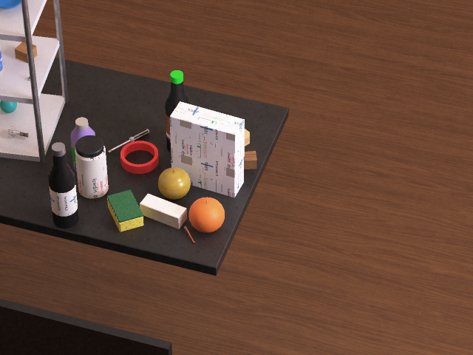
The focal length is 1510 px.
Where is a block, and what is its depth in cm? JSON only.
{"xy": [163, 211], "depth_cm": 350.5}
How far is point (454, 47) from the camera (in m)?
5.334
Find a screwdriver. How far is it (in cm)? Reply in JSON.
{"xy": [132, 138], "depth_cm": 372.1}
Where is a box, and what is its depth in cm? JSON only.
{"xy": [208, 148], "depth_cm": 351.3}
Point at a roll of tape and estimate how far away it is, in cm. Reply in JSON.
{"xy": [139, 167], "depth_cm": 363.4}
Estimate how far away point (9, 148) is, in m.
3.688
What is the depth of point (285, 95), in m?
5.144
